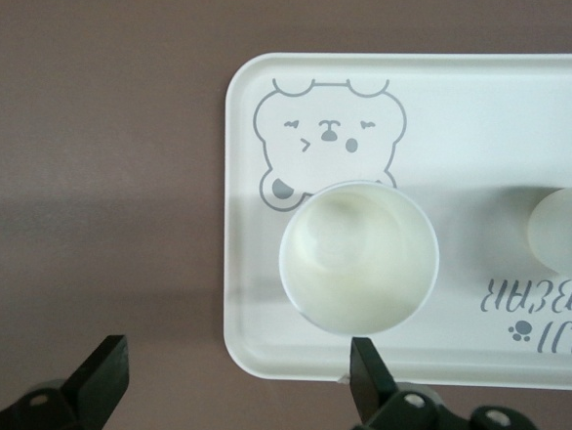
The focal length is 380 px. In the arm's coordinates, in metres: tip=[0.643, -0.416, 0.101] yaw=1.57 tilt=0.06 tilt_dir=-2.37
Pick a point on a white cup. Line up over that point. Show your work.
White cup: at (549, 230)
Where the gripper would land: (254, 294)
Offset right in the image: about 0.187 m
Offset up in the image: about 0.045 m
Image right, in the arm's axes = (cos(yaw), sin(yaw)) = (cos(1.57), sin(1.57)) = (0.001, 1.000)
Image up, in the arm's axes = (-sin(yaw), cos(yaw)) = (-1.000, 0.001)
Move = offset right * image right + offset up * image up = 0.187 * (0.001, 1.000) + 0.045 * (-1.000, 0.001) = (-0.045, 0.187) m
Target = tip + move = (0.643, -0.416) + (-0.045, 0.187) = (0.598, -0.229) m
Distance to move = sqrt((-0.045)^2 + 0.187^2) = 0.192 m
Lined up already (within 0.02 m)? 0.192 >= 0.02, so no
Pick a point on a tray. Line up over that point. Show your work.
Tray: at (469, 132)
Where the gripper would land: (254, 294)
Offset right in the image: about 0.148 m
Offset up in the image: about 0.110 m
Image right, in the arm's axes = (cos(yaw), sin(yaw)) = (cos(1.57), sin(1.57)) = (0.001, 1.000)
Image up, in the arm's axes = (-sin(yaw), cos(yaw)) = (-1.000, 0.001)
Move = offset right * image right + offset up * image up = 0.148 * (0.001, 1.000) + 0.110 * (-1.000, 0.001) = (-0.110, 0.148) m
Target = tip + move = (0.643, -0.416) + (-0.110, 0.148) = (0.533, -0.268) m
Distance to move = sqrt((-0.110)^2 + 0.148^2) = 0.184 m
Lined up already (within 0.02 m)? 0.184 >= 0.02, so no
